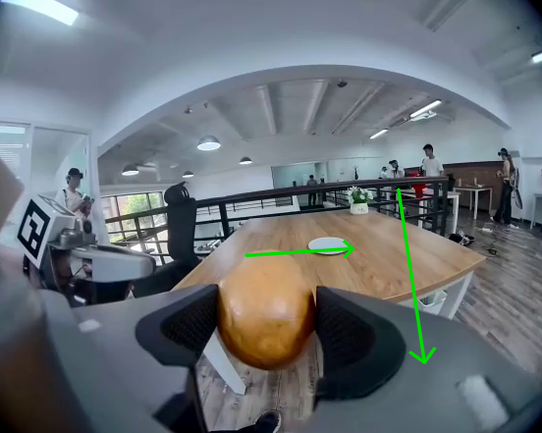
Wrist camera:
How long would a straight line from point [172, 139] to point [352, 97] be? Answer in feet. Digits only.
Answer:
20.5
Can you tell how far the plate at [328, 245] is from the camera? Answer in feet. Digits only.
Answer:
1.8
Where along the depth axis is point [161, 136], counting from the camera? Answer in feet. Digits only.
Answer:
13.2
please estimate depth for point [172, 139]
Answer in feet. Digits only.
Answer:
14.7
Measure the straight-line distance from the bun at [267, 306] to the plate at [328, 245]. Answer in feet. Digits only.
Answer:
1.7
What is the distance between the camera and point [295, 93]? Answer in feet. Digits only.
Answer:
11.5
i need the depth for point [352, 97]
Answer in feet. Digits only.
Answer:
11.1
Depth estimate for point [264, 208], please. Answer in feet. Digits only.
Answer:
22.6
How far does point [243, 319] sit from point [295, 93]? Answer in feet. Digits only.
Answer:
16.6
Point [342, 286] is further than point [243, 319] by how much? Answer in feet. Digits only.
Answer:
0.9
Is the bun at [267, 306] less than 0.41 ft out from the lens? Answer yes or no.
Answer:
yes
